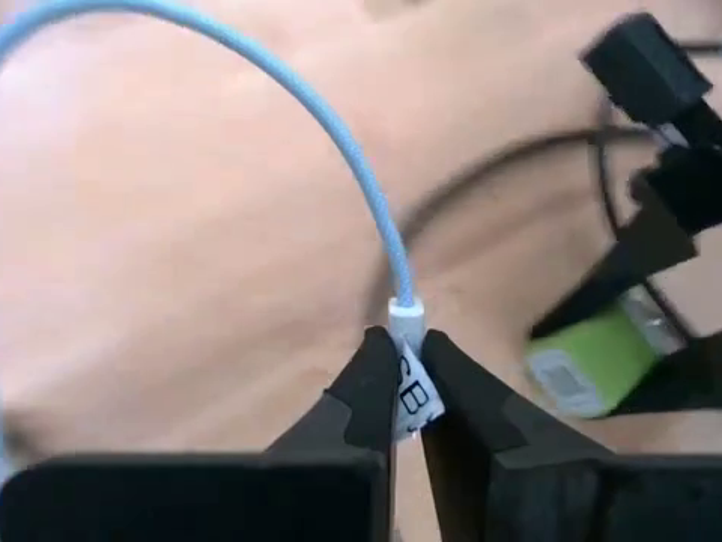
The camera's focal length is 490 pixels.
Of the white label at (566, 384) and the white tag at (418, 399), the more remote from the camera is the white label.
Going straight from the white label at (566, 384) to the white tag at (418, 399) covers 127 mm.
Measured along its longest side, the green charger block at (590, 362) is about 45 mm.
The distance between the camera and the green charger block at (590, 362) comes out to 182 mm.
